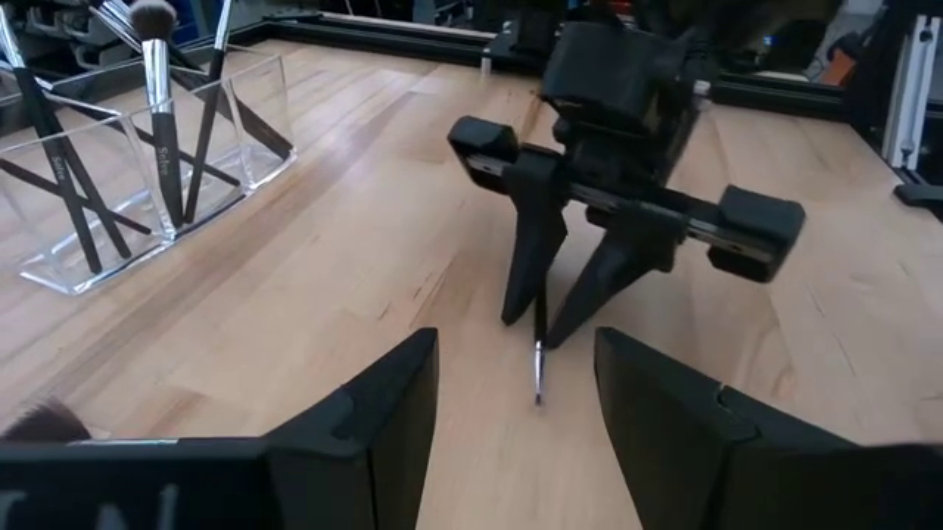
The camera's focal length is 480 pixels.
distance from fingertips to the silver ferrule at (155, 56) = 31cm
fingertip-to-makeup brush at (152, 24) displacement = Left 21cm / up 10cm / forward 22cm
